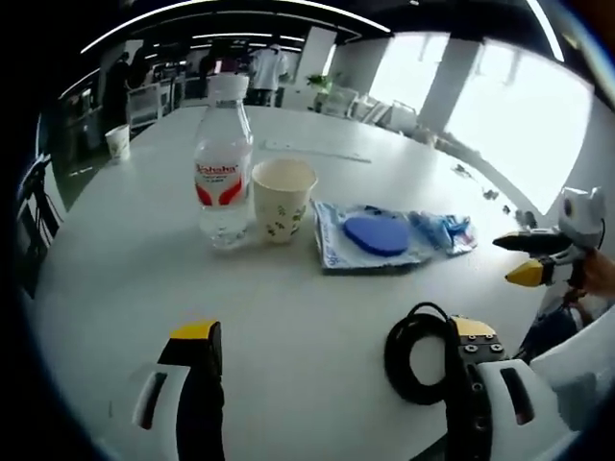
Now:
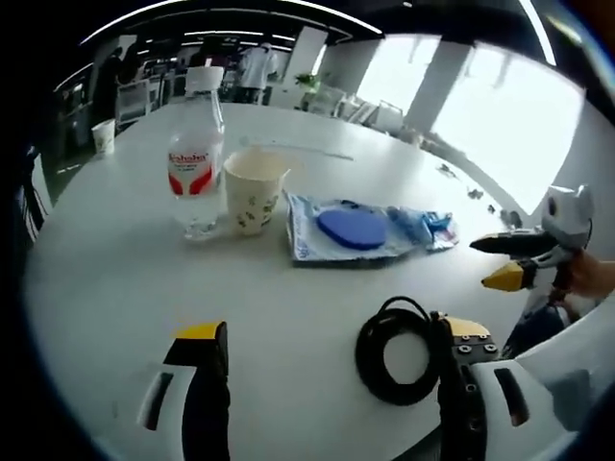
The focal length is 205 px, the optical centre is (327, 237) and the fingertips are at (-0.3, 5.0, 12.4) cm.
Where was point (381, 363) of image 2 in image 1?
[408, 365]
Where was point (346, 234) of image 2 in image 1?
[371, 241]
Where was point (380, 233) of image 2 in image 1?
[403, 239]
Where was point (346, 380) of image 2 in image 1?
[371, 383]
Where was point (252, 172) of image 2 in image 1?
[280, 182]
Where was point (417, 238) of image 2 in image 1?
[438, 243]
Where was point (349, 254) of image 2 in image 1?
[376, 261]
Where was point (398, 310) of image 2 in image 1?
[423, 315]
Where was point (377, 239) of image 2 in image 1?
[400, 245]
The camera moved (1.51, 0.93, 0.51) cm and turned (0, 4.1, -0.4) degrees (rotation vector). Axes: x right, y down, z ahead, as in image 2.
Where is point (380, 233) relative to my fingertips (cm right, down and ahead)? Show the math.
Same point in image 1: (403, 239)
Lens distortion: small
Without the rotation = (403, 239) rotated by (0, -4.1, 0.4) degrees = (387, 239)
Shift in x = 387 − 380 = 7 px, too small to triangulate
Depth by eye ≈ 29.3 cm
Right of the camera = (x − centre x) × depth ÷ focal length = (380 − 327) × 29.3 ÷ 205 = 7.6 cm
Down from the camera = (y − centre y) × depth ÷ focal length = (233 − 237) × 29.3 ÷ 205 = -0.6 cm
Offset = (right, down, depth) − fingertips = (7.6, -0.6, 29.3) − (-0.3, 5.0, 12.4) = (7.9, -5.6, 16.9) cm
Between the fingers? no
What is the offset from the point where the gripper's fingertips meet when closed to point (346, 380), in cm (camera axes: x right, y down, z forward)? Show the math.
Same point in image 1: (371, 383)
Lens distortion: too large to triangulate
Depth by eye ≈ 14.5 cm
Right of the camera ≈ 1.6 cm
Down from the camera ≈ 12.5 cm
Offset = (right, down, depth) − fingertips = (1.6, 12.5, 14.5) − (-0.3, 5.0, 12.4) = (1.9, 7.5, 2.1) cm
Between the fingers? no
